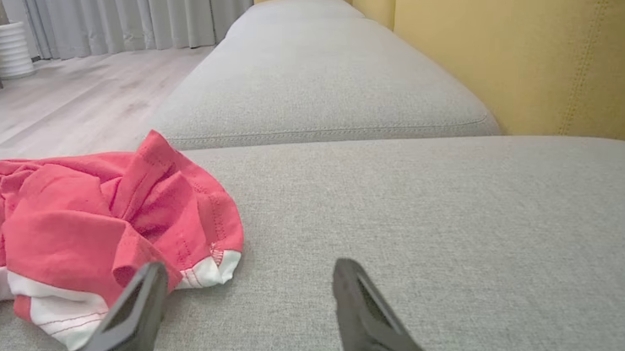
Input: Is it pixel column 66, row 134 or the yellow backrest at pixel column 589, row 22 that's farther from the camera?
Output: Pixel column 66, row 134
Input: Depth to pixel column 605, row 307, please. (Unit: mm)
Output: 226 mm
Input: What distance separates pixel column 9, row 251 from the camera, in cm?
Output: 19.5 cm
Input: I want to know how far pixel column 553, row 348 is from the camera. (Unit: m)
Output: 0.201 m
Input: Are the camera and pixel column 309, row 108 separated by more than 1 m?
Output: No
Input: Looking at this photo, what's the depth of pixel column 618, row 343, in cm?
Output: 20.4 cm
